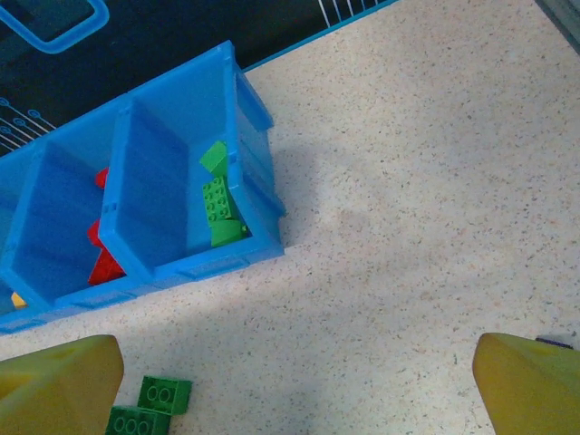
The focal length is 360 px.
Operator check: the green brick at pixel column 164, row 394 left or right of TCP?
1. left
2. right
1
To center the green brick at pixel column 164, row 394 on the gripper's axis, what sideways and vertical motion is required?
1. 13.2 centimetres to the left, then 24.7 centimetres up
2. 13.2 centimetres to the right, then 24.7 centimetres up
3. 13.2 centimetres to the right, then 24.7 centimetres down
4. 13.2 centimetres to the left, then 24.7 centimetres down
4
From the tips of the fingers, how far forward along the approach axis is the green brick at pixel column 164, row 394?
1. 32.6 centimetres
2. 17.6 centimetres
2
